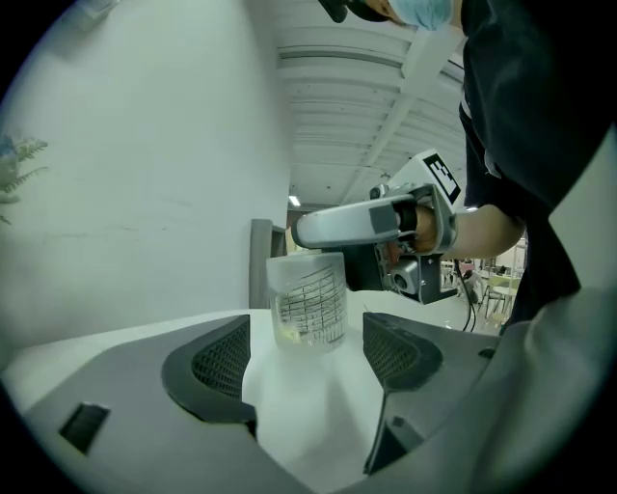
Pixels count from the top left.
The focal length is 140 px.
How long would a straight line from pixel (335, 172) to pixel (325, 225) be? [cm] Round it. ~383 centimetres
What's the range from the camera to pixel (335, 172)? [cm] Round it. The depth is 339 centimetres.
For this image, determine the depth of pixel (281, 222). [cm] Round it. Around 176 centimetres.
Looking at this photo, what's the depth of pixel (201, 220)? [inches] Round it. About 19 inches.
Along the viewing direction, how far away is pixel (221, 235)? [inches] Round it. The camera is 24 inches from pixel (221, 235).
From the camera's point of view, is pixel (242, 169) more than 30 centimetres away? yes
